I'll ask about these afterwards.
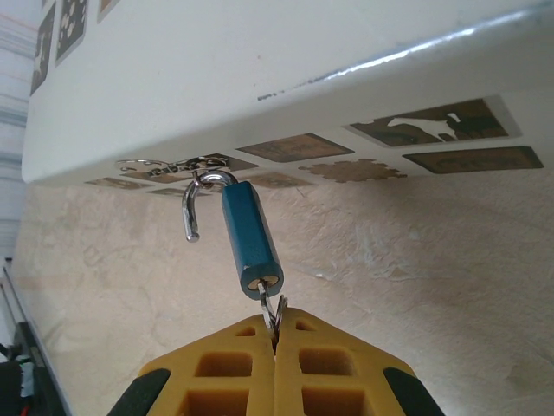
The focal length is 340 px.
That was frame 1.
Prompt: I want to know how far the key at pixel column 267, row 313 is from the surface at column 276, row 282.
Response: 0.9 centimetres

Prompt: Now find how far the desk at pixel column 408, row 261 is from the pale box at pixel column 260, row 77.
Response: 8.6 centimetres

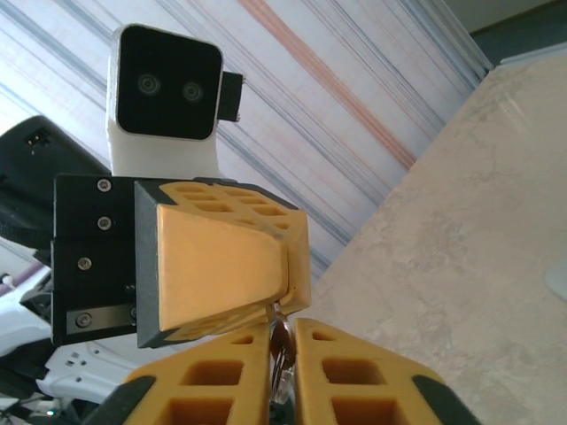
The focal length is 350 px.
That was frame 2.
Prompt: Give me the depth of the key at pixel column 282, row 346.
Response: 8.6 centimetres

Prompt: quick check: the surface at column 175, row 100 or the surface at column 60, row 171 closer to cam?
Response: The surface at column 175, row 100

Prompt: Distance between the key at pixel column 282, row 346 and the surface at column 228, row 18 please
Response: 69.5 centimetres

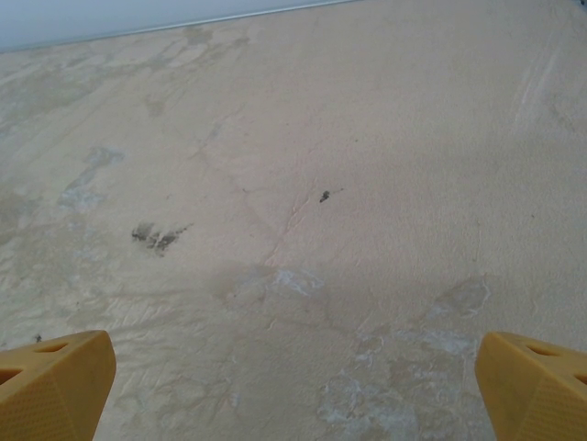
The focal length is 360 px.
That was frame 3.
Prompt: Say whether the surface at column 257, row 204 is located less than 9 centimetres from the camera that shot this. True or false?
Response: False

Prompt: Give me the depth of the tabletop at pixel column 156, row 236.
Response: 20.6 centimetres

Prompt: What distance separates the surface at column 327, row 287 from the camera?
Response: 17.2 centimetres

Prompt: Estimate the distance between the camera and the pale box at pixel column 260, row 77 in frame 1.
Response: 5.9 centimetres

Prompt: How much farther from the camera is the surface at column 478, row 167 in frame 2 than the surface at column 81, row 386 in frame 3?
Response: 47.2 centimetres

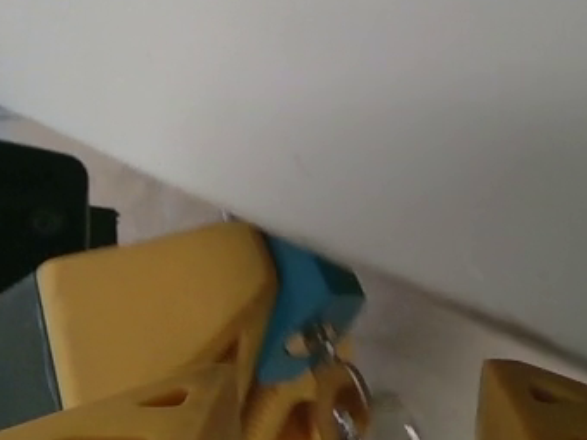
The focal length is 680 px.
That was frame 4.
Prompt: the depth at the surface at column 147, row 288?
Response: 11.1 centimetres

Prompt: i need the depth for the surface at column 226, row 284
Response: 10.9 centimetres

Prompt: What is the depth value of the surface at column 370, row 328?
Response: 19.3 centimetres

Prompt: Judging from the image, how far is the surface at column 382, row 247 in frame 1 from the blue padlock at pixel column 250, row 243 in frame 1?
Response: 6.3 centimetres

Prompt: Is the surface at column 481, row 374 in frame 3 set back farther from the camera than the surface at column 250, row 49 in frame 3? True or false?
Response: False

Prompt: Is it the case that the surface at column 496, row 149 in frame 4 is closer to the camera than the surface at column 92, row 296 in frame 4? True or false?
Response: True

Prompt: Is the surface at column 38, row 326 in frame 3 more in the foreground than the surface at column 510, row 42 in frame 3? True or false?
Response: True

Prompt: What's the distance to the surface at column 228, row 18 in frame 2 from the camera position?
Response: 64.9 centimetres

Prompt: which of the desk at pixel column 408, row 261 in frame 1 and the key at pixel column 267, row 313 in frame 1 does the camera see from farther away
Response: The desk

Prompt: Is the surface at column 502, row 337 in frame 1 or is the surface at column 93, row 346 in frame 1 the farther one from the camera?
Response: The surface at column 93, row 346 in frame 1

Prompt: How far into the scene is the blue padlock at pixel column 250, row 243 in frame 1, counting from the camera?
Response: 8.1 centimetres

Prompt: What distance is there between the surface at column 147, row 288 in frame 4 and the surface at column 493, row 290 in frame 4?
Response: 5.7 centimetres

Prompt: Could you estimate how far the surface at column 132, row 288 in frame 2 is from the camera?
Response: 14.4 centimetres

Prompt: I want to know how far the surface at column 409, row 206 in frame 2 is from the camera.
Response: 63.4 centimetres

